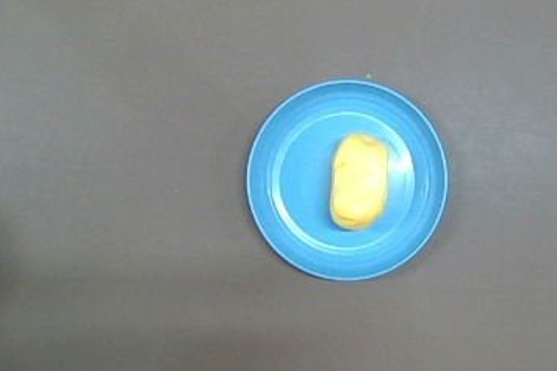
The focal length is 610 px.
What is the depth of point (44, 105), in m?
0.613
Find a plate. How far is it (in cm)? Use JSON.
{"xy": [298, 138], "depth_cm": 60.9}
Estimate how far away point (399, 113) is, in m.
0.605
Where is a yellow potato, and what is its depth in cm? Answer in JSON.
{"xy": [357, 166], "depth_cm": 56.7}
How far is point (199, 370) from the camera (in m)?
0.616
